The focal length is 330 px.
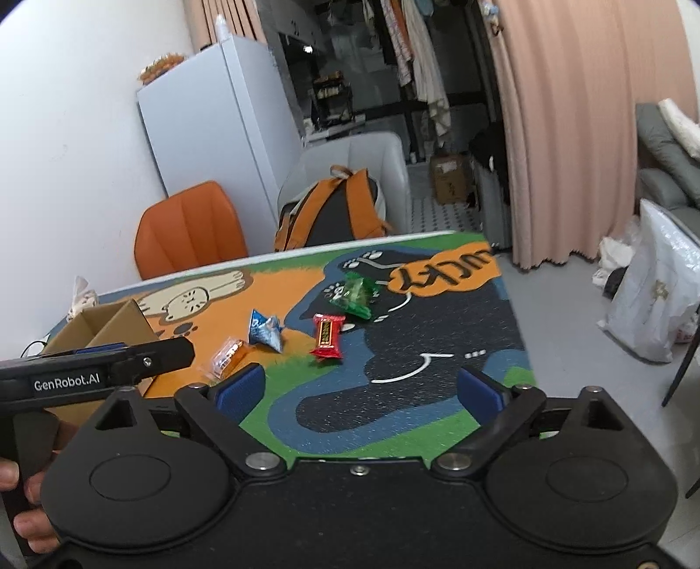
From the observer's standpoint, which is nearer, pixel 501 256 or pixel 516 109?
pixel 516 109

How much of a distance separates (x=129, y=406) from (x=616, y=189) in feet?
6.535

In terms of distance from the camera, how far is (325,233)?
83.9 cm

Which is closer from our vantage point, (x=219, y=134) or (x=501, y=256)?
(x=219, y=134)

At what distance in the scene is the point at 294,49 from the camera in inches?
71.34

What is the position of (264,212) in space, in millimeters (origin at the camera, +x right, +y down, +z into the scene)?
(-375, -303, 1236)

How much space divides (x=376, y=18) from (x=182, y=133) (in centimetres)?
180.9

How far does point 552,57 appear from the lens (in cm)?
102.9

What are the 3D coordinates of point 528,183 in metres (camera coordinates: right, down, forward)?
(0.817, -0.508, 1.369)

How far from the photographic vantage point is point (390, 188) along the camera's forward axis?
2.737 ft

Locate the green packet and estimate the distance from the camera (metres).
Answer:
[355, 293], 0.370 metres

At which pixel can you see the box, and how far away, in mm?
(110,326), 290 mm

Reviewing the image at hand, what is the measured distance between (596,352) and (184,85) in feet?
6.418

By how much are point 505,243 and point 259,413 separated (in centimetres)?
180.1

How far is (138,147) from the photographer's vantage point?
108.5 centimetres

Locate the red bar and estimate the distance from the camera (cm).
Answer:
[327,336], 32.8 cm

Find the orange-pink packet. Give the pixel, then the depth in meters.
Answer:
(225, 357), 0.336 meters

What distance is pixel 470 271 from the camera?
1.319ft

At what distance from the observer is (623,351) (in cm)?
97.9

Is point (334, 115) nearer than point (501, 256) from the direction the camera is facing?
No

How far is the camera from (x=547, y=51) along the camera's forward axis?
1.020 metres

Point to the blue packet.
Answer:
(265,328)
